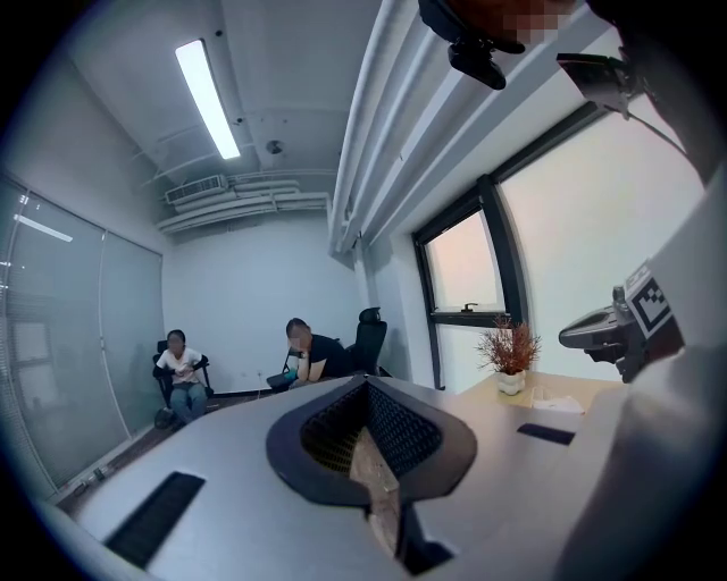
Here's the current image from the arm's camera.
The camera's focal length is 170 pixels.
Of the pair pixel (272,313) and pixel (494,225), the one farther out is pixel (272,313).
The depth of pixel (285,262) is two hundred fifty centimetres.
The scene depth at pixel (272,200) is two hundred seven centimetres.
The estimated depth of pixel (298,217) from the camera is two hundred sixty-three centimetres.
The camera sees pixel (352,264) at a depth of two hundred eighty-two centimetres.
